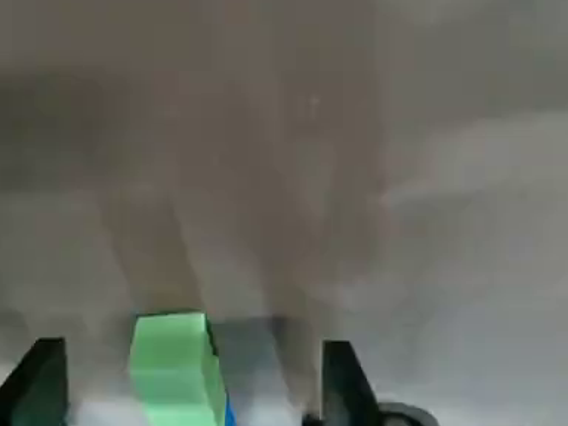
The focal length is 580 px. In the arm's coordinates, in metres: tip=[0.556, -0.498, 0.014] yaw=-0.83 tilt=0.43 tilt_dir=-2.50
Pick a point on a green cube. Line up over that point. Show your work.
Green cube: at (175, 382)
Where the gripper would land: (197, 359)
Offset right in the picture ≈ -0.005 m
Offset up in the picture ≈ 0.000 m
Picture right, in the arm's axes = (cos(yaw), sin(yaw)) = (cos(-0.83), sin(-0.83)) = (0.675, -0.738)
Picture up, in the arm's axes = (-sin(yaw), cos(yaw)) = (0.738, 0.675)
Move = offset right × picture right + offset up × picture up = -0.005 × (0.675, -0.738) + 0.000 × (0.738, 0.675) = (-0.003, 0.004) m
New position = tip + move = (0.556, -0.498) + (-0.003, 0.004) = (0.553, -0.494) m
Distance to move = √((-0.003)² + 0.004²) = 0.005 m
Lined up to begin with (within 0.02 m)? 0.005 < 0.02, so yes
